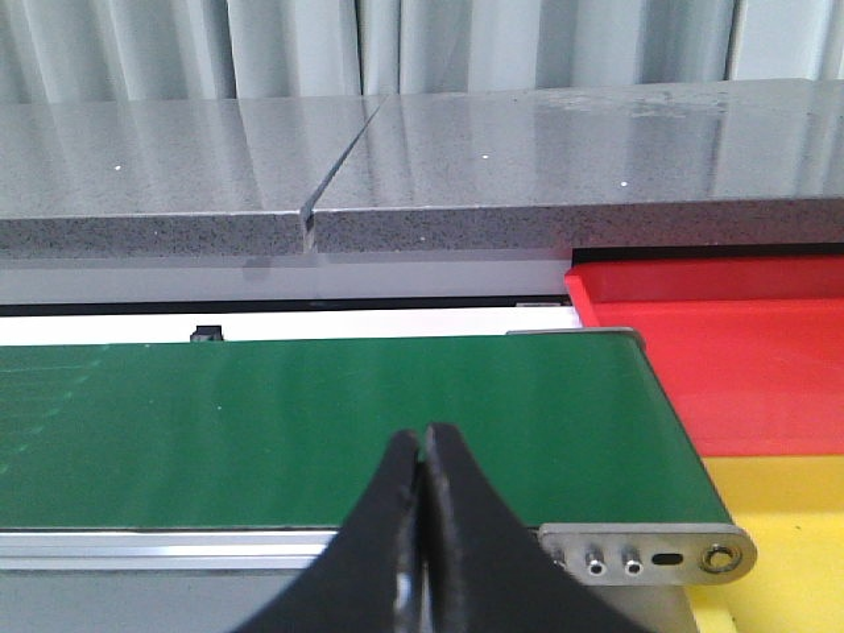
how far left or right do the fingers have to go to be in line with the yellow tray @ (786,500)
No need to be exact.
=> 0.18 m to the right
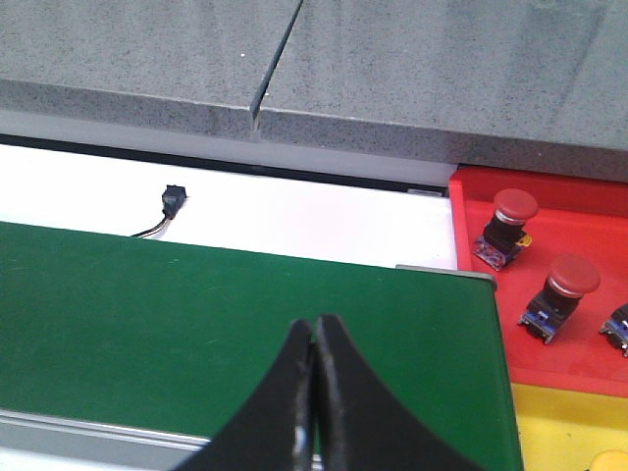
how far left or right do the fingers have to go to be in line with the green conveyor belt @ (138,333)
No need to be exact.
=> 0.12 m to the left
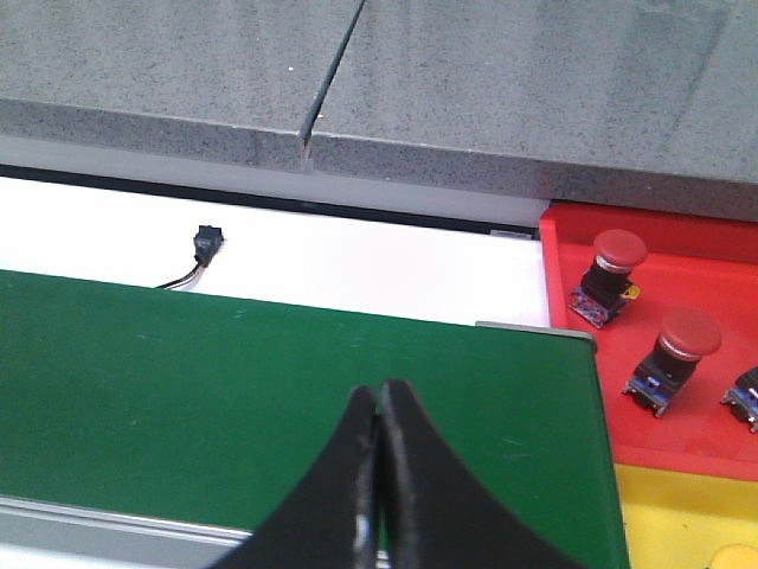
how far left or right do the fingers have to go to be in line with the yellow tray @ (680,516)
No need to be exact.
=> 0.19 m to the right
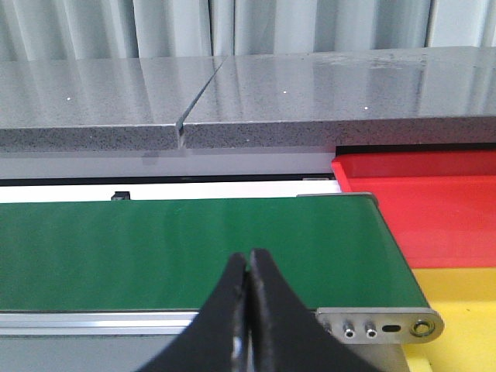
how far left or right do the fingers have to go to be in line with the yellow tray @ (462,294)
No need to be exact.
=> 0.19 m to the right
